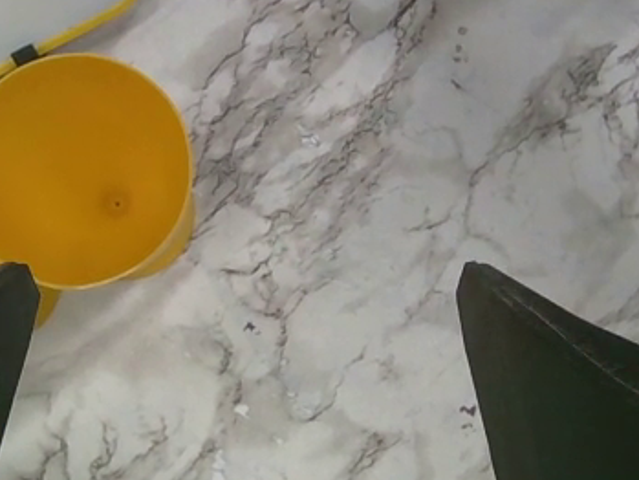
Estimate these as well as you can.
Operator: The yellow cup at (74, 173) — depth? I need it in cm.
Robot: roughly 32.7 centimetres
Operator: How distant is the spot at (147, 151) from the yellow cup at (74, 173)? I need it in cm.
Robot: roughly 3.7 centimetres
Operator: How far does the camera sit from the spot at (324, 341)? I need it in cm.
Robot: roughly 42.4 centimetres
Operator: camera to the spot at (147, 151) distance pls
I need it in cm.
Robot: roughly 32.3 centimetres
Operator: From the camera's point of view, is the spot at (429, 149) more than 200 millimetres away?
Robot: yes
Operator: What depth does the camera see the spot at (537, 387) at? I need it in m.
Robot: roughly 0.110 metres
